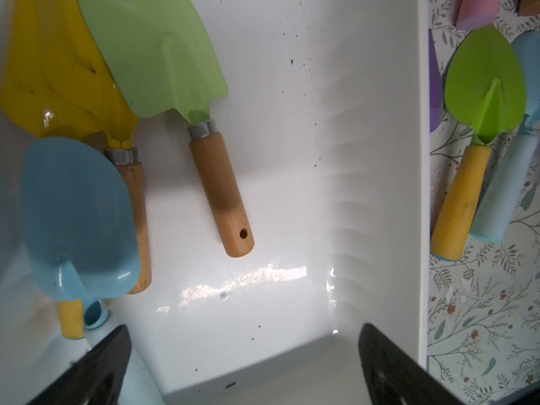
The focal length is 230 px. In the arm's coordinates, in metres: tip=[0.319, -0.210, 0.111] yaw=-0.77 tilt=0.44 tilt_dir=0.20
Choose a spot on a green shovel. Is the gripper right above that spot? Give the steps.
Green shovel: pixel (217, 185)
Spot straight below the gripper: (215, 262)
Offset right in the picture ≈ -0.001 m
Offset up in the picture ≈ 0.056 m
Picture right, in the arm's axes = (cos(yaw), sin(yaw)) = (cos(-0.77), sin(-0.77)) = (0.718, -0.696)
Picture up, in the arm's axes = (-sin(yaw), cos(yaw)) = (0.696, 0.718)
Move = offset right × picture right + offset up × picture up = -0.001 × (0.718, -0.696) + 0.056 × (0.696, 0.718) = (0.038, 0.041) m
Goal = tip + move = (0.319, -0.210) + (0.038, 0.041) = (0.357, -0.169) m
Distance to move = √(0.038² + 0.041²) = 0.056 m
Lined up (within 0.02 m)? 0.056 ≥ 0.02, so no
